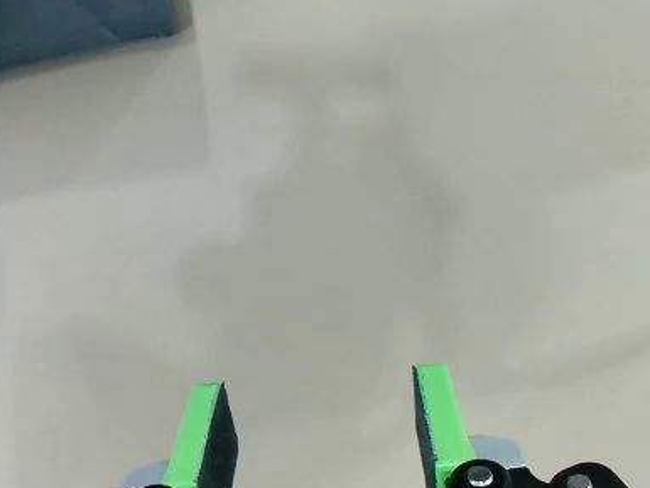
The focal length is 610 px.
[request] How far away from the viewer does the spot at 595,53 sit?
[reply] 13.4 in
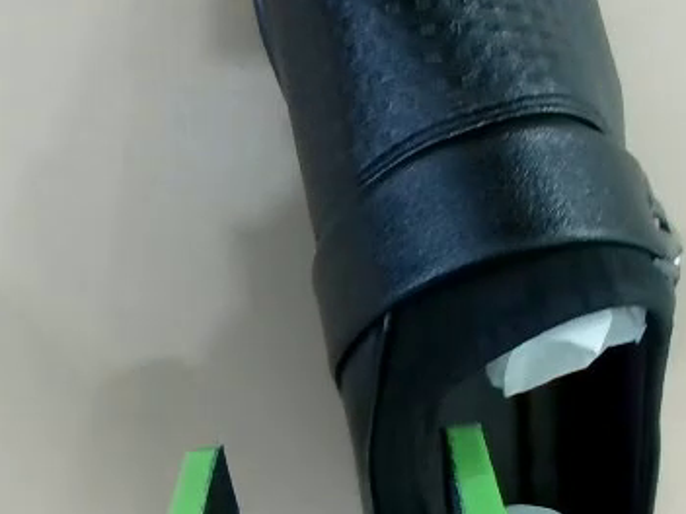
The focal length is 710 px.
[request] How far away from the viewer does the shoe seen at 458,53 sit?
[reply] 5.0 in
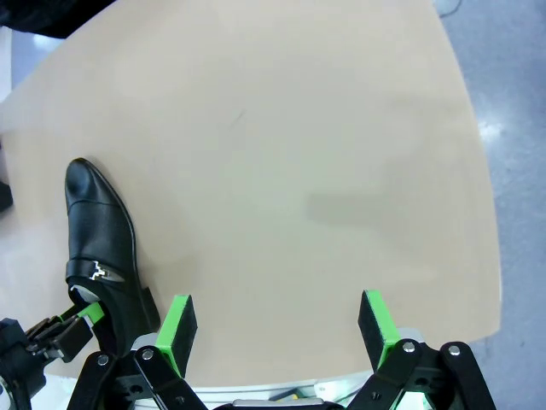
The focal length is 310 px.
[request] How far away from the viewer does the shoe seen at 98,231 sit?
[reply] 13.7 in
